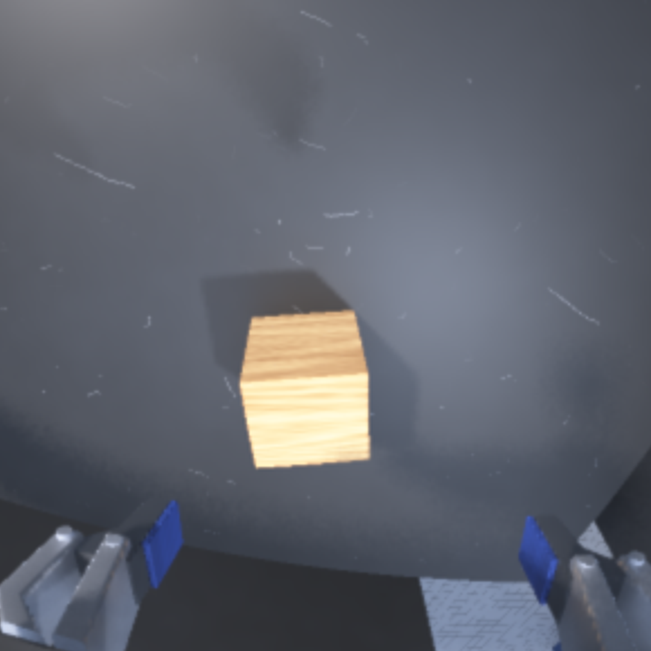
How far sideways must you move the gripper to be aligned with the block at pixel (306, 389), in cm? About 2.5cm to the left, I think.
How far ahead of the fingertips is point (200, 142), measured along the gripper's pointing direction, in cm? Approx. 14.9cm.
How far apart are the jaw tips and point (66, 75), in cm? Estimated at 28.1cm.
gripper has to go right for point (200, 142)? No.
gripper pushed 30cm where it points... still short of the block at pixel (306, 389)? No.
